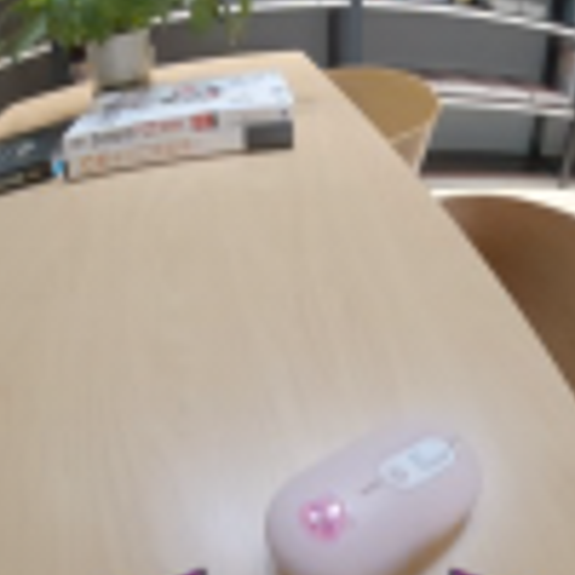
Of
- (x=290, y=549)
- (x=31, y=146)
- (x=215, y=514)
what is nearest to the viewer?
(x=290, y=549)

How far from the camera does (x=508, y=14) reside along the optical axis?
1.81m

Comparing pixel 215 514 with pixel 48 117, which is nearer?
pixel 215 514

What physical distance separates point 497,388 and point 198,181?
358mm

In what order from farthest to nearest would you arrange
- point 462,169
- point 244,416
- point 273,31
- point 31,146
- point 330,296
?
point 462,169
point 273,31
point 31,146
point 330,296
point 244,416

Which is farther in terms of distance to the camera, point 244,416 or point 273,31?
point 273,31

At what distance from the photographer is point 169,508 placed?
21.8 cm

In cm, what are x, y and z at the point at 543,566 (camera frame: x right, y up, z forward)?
(11.7, -12.2, 18.1)

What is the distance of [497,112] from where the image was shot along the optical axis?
2.29 meters

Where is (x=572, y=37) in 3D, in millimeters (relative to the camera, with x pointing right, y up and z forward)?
(1338, 1321, 1950)

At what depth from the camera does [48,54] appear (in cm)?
187.5

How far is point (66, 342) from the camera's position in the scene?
0.32 metres

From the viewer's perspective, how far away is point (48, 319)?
33.9cm

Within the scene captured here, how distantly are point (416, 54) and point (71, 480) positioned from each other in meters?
2.34

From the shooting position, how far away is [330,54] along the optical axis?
2076 millimetres

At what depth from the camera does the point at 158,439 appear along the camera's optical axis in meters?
0.25

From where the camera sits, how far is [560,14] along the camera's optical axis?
6.249 ft

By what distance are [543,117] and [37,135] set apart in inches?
96.58

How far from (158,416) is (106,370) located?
55 millimetres

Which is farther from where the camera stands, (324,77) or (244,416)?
(324,77)

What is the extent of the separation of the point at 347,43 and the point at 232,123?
5.251 ft

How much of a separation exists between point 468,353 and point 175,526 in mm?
197

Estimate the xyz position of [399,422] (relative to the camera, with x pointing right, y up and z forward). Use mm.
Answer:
(53, -62, 226)
